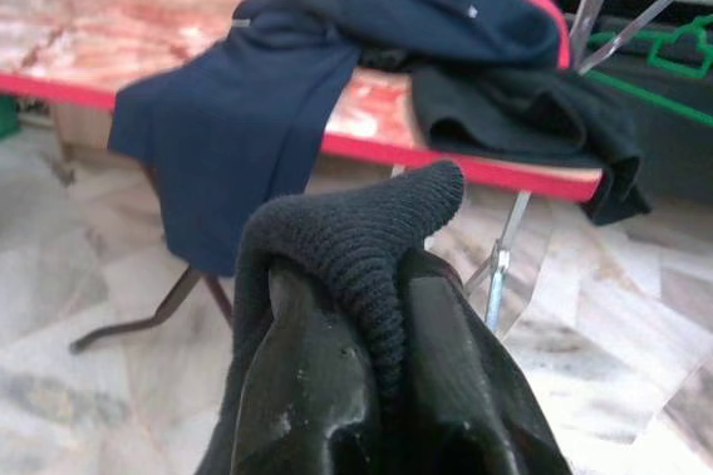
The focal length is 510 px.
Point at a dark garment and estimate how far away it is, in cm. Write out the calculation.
Location: (539, 114)
Edge pixels: (415, 69), (636, 171)
Apparent size = √((636 - 415)² + (171 - 69)²) = 243 px
Physical size ≈ 21.8 cm
Depth = focal length · physical size / apparent size = 510 · 21.8 / 243 = 45.8 cm
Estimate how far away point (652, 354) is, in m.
1.188
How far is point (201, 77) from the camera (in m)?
0.459
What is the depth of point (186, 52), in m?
0.558
